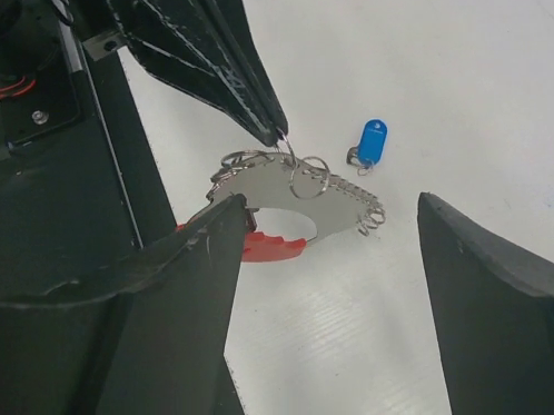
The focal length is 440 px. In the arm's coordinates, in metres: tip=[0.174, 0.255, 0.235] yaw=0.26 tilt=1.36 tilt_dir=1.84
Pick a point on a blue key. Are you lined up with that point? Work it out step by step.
Blue key: pixel (374, 136)
Spot straight below the gripper: (338, 303)
Gap right in the image ≈ 0.033 m
Gap up in the image ≈ 0.147 m
Image right, in the arm's axes = (cos(yaw), sin(yaw)) = (cos(0.26), sin(0.26)) = (0.966, 0.257)
Image up, in the arm's axes = (-sin(yaw), cos(yaw)) = (-0.257, 0.966)
Move = gap right × image right + gap up × image up = 0.033 × (0.966, 0.257) + 0.147 × (-0.257, 0.966) = (-0.006, 0.150) m
Goal = tip + move = (0.174, 0.255) + (-0.006, 0.150) = (0.168, 0.405) m
Length of the move = √((-0.006)² + 0.150²) = 0.150 m
Lined up (within 0.02 m)? 0.150 ≥ 0.02, so no
